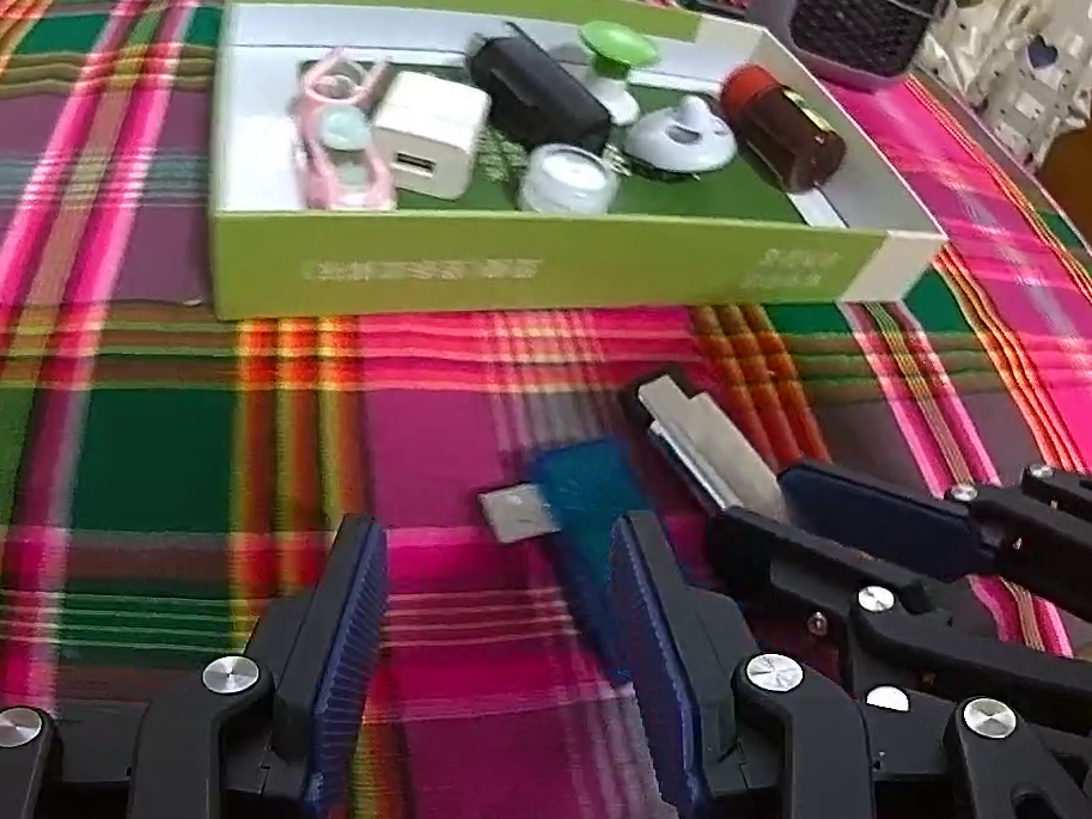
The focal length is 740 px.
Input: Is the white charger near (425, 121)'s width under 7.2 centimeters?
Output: yes
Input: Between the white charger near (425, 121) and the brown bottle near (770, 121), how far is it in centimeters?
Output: Just about 15 centimeters.
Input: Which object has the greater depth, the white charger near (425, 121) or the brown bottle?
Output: I think the brown bottle.
